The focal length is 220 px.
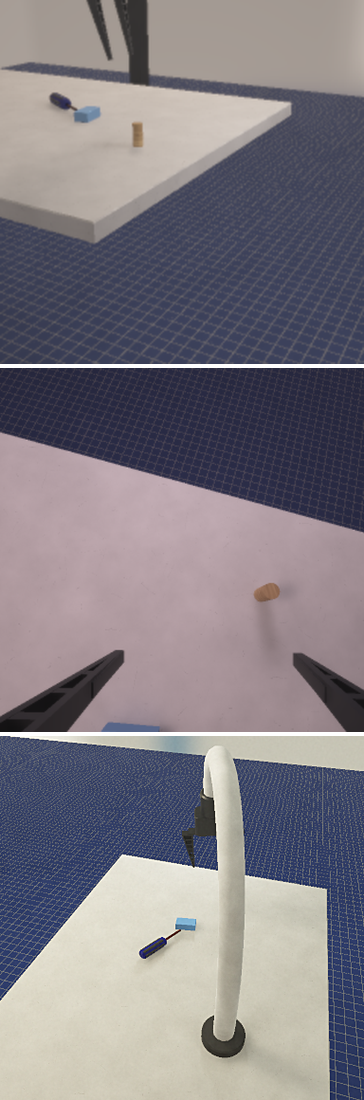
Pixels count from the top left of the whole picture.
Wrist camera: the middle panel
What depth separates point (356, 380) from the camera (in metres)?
1.51

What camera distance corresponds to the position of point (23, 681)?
0.830ft

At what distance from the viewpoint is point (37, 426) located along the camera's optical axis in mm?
1493

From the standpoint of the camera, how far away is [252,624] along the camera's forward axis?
25.5cm

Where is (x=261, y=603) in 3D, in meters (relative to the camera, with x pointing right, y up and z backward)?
(0.101, -0.067, -0.262)

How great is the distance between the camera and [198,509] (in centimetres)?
30.4

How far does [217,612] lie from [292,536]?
0.462ft

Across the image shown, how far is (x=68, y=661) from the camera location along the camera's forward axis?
25.6cm

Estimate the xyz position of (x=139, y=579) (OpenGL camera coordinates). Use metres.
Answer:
(-0.048, -0.039, -0.280)

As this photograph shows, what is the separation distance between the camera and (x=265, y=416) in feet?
4.76

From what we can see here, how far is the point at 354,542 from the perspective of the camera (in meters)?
0.28
